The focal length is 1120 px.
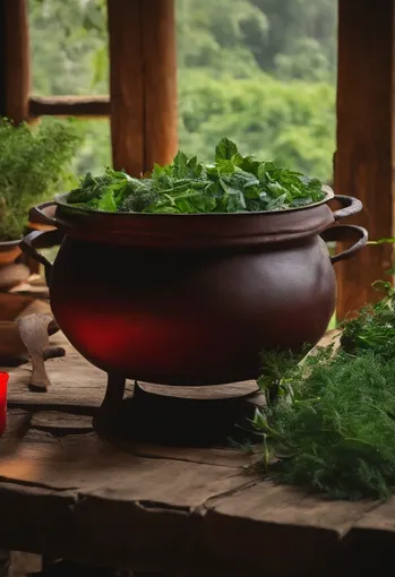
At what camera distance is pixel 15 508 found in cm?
214

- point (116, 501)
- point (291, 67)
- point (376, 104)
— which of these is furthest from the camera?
point (291, 67)

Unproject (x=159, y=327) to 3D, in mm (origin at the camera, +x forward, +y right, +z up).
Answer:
(2205, -76, -77)

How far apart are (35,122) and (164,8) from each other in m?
0.69

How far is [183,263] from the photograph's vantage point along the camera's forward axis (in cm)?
219

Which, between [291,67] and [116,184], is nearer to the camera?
[116,184]

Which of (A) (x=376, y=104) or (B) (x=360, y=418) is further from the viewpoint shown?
(A) (x=376, y=104)

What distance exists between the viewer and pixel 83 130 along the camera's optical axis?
152 inches

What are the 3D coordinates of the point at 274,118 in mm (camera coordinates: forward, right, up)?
(7710, 529, 1172)

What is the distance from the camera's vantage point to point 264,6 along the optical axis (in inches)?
296

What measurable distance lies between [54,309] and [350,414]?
2.21ft

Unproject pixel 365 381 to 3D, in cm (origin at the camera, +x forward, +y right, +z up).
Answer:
(235, 35, -19)

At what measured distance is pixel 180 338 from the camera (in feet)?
7.22

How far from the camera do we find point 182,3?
778cm

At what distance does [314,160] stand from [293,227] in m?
5.51

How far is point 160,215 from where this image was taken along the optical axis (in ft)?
7.04

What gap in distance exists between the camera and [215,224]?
7.06 feet

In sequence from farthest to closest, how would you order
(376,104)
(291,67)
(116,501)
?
(291,67)
(376,104)
(116,501)

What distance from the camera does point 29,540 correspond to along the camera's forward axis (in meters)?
2.15

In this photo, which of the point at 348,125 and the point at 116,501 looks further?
the point at 348,125

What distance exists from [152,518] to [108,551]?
0.13 metres

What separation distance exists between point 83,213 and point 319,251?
20.0 inches

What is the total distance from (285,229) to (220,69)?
18.8 feet
